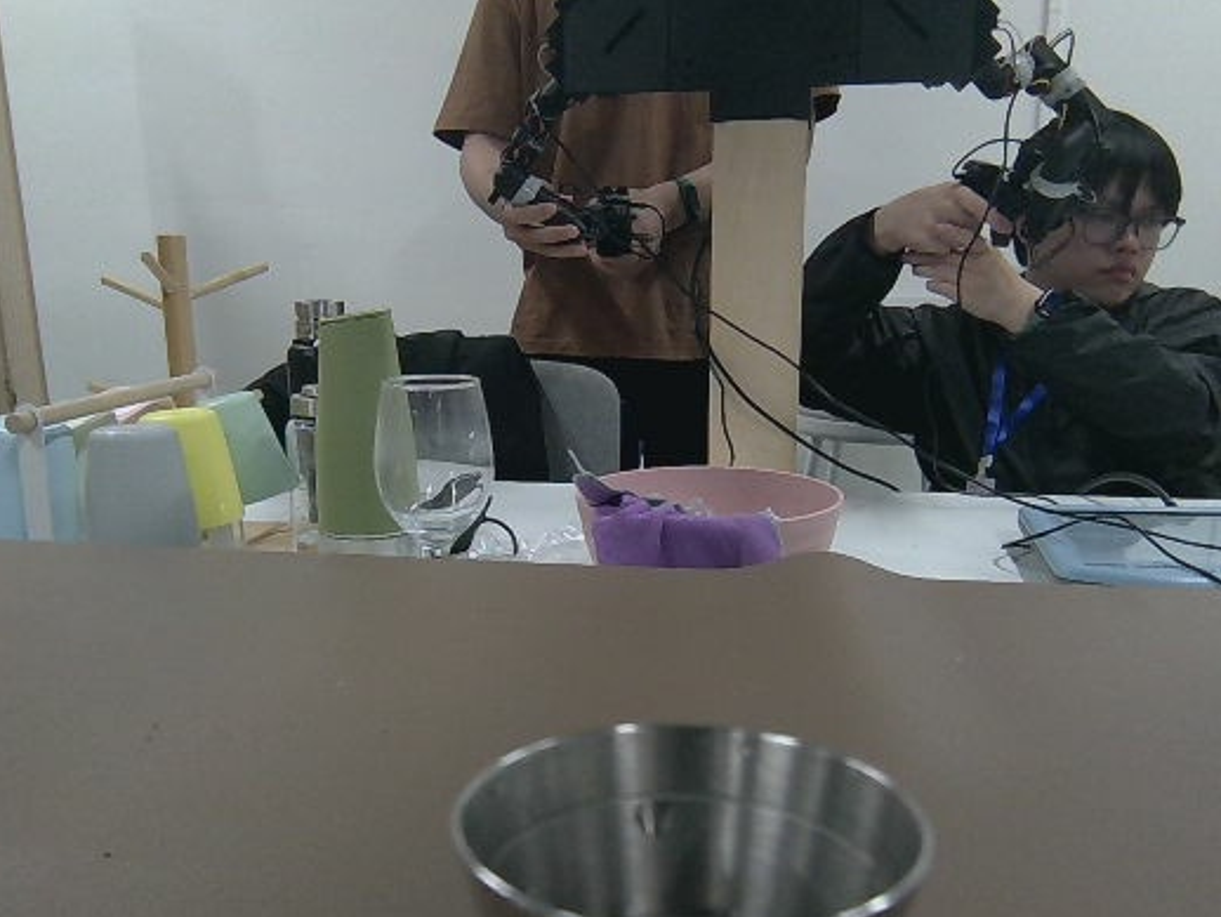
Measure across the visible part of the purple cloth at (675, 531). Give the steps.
Real size ≈ 12.3 cm
Edges: (592, 527), (778, 536)
Apparent size = √((778 − 592)² + (536 − 527)²) = 186 px
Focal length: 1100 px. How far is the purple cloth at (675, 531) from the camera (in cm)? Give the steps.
Depth = focal length × real size ÷ apparent size = 1100 × 12.3 ÷ 186 = 72.7 cm
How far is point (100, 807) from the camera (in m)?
0.35
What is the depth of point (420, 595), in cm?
55.7
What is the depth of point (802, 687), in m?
0.44
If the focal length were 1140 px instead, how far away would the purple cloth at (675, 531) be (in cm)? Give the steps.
Depth = focal length × real size ÷ apparent size = 1140 × 12.3 ÷ 186 = 75.4 cm
